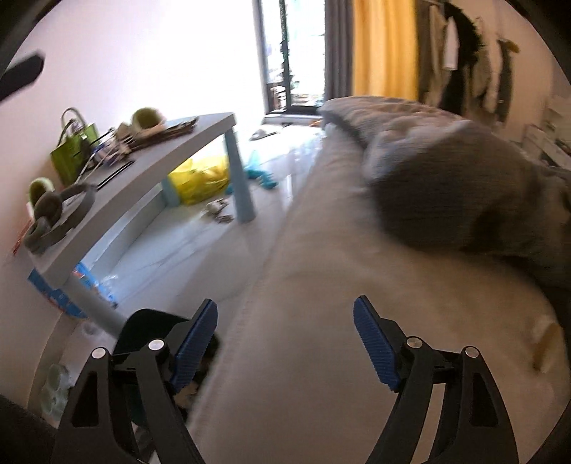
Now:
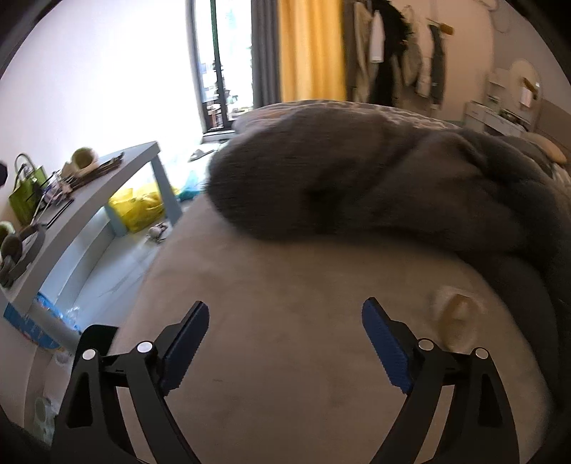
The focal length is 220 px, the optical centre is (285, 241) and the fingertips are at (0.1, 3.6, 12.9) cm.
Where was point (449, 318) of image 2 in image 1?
[546, 343]
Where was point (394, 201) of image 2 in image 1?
[538, 238]
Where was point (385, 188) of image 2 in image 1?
[533, 224]
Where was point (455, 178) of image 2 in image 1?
[564, 223]
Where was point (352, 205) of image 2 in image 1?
[509, 233]
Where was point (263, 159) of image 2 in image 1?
[461, 171]
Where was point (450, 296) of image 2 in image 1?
[547, 324]
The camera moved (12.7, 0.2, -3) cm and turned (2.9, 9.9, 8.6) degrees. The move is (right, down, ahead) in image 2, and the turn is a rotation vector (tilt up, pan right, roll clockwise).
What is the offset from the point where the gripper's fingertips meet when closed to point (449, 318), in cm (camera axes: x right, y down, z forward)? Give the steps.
Match in image 1: (546, 343)
Lens distortion: too large to triangulate
Depth by eye ≈ 14.7 cm
Right of the camera ≈ 14.6 cm
Down from the camera ≈ 6.9 cm
Offset = (right, down, depth) - fingertips = (14.6, 6.9, 14.7) - (0.1, 3.6, 12.9) = (14.5, 3.3, 1.8) cm
Would the fingertips close on that exact spot? no
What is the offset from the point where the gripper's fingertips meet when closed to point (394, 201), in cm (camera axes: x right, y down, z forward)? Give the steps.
Match in image 1: (538, 238)
Lens distortion: too large to triangulate
Depth by eye ≈ 17.7 cm
Right of the camera ≈ 9.7 cm
Down from the camera ≈ -3.5 cm
Offset = (right, down, depth) - fingertips = (9.7, -3.5, 17.7) - (0.1, 3.6, 12.9) = (9.6, -7.1, 4.8) cm
Would the fingertips close on that exact spot? no
